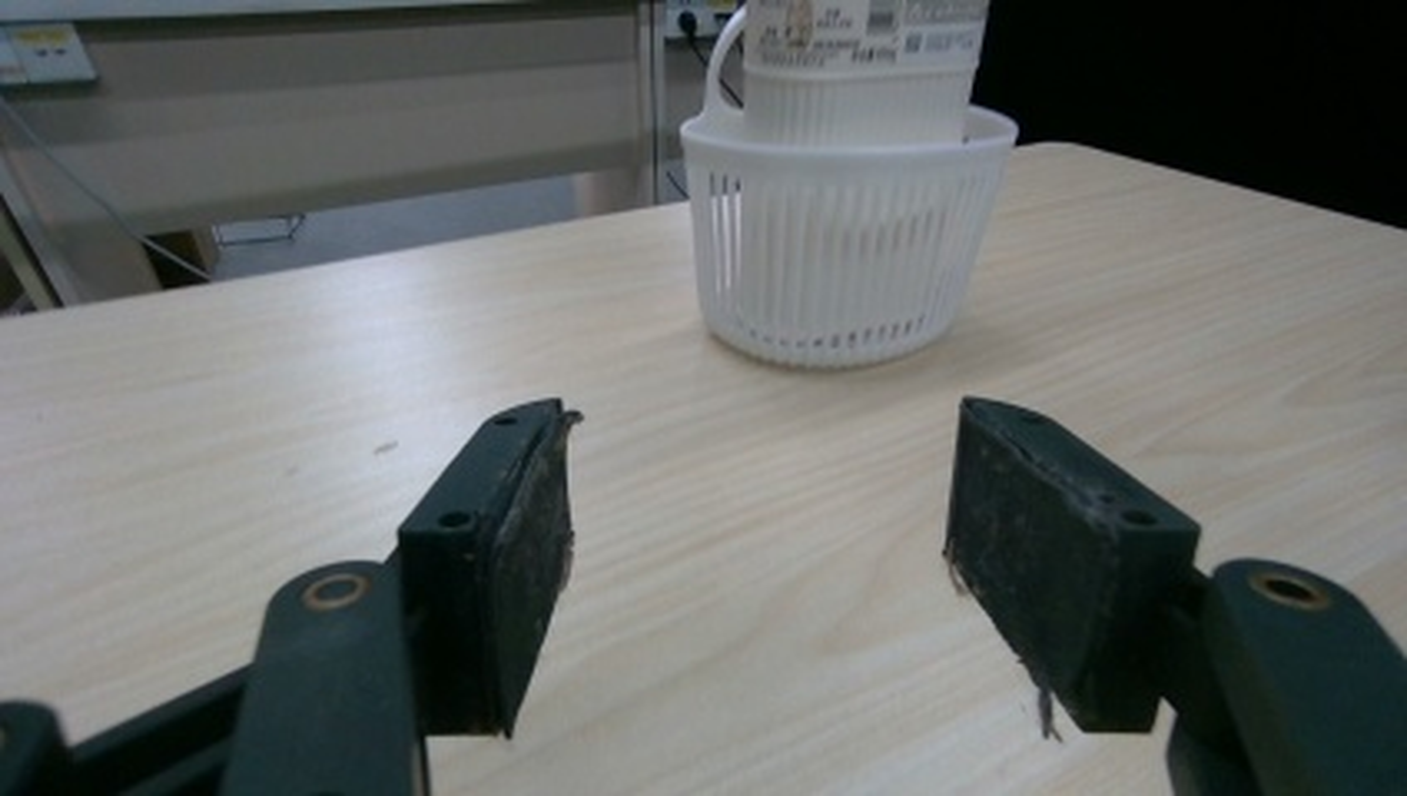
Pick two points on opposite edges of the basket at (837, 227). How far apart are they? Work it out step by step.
True size ≈ 12.4 cm
Edge pixels: (692, 199), (975, 254)
Size in the image = √((975 - 692)² + (254 - 199)²) = 288 px
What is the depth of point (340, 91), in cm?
136.7
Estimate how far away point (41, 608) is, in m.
0.212
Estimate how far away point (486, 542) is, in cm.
7.1
